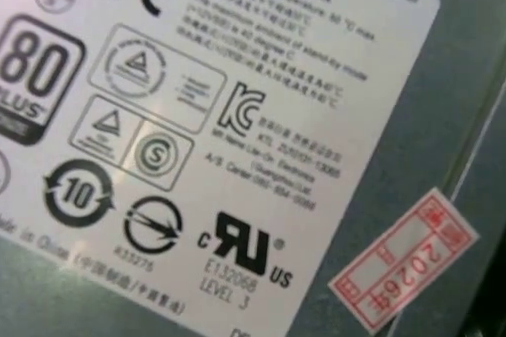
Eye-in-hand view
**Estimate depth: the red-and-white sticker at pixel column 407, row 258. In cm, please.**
4.1 cm

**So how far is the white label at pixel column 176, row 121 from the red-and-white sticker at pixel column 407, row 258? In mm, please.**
28 mm

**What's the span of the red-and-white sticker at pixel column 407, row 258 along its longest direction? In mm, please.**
15 mm

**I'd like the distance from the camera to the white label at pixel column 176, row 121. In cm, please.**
4.1 cm

